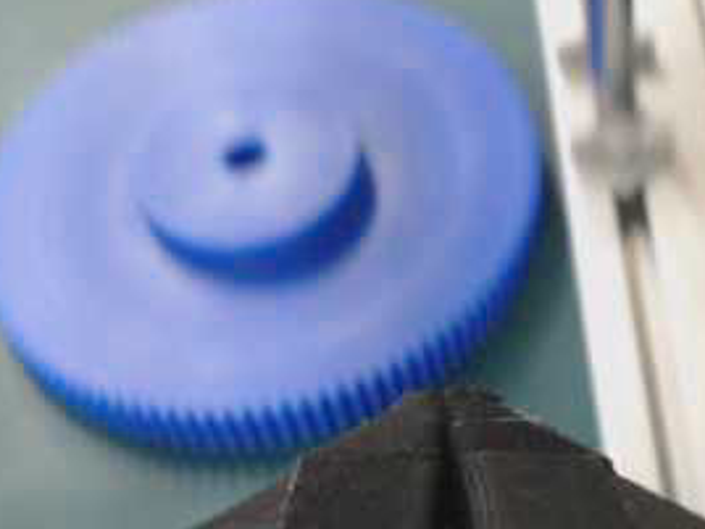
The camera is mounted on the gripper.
[request] How far is the gear seen at (264, 206) from where the picture was taken?
A. 425 mm
B. 881 mm
[reply] A
[request] If you stretched a string from the spot at pixel (485, 111) straight to the gear seen at (264, 206), how long would it be?
A. 66 mm
B. 35 mm
C. 19 mm
[reply] A
[request] What's the spatial distance between the spot at pixel (516, 132) and the spot at pixel (161, 117)?
A. 95 mm
B. 57 mm
[reply] A
[request] Please verify whether the lens is less than 1000 mm from the spot at pixel (516, 132).
A. No
B. Yes
[reply] B
[request] Which of the two, the spot at pixel (172, 438) or the spot at pixel (490, 32), is further from the camera?
A. the spot at pixel (172, 438)
B. the spot at pixel (490, 32)
[reply] B
[request] Distance from camera to the spot at pixel (148, 290): does it exceed 300 mm?
A. No
B. Yes
[reply] B
